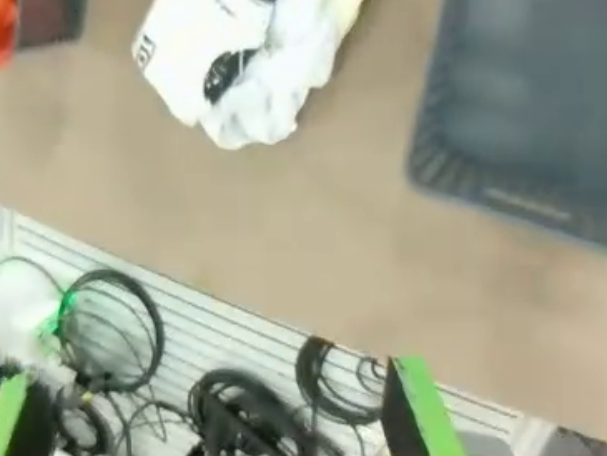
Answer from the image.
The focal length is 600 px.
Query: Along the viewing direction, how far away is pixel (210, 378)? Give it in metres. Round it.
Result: 0.98
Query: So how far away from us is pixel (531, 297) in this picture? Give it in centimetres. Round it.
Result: 62
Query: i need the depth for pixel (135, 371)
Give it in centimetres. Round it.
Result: 106
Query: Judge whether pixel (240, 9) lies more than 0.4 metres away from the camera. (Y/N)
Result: Y
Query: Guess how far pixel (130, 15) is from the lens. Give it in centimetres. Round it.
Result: 68
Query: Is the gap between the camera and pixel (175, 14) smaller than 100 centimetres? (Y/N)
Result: Y
